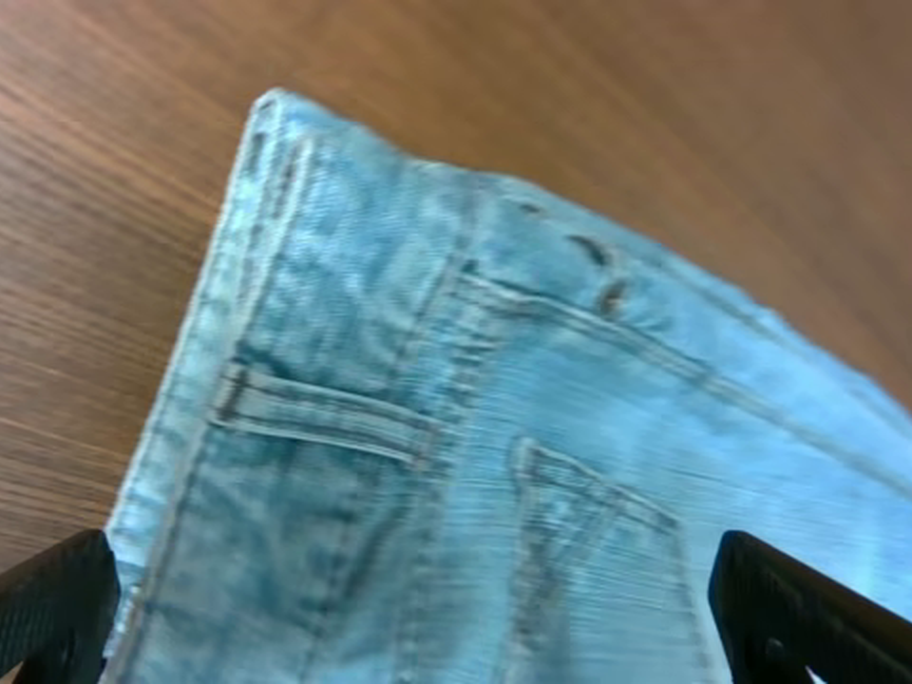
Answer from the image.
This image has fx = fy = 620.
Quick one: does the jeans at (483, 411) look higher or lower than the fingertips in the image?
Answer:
higher
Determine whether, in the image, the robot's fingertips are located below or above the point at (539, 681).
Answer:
above
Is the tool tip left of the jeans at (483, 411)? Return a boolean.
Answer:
true
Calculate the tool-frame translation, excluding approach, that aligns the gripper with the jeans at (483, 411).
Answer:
2.3 centimetres right; 4.4 centimetres down
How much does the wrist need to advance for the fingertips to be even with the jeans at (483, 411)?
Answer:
roughly 11.2 centimetres
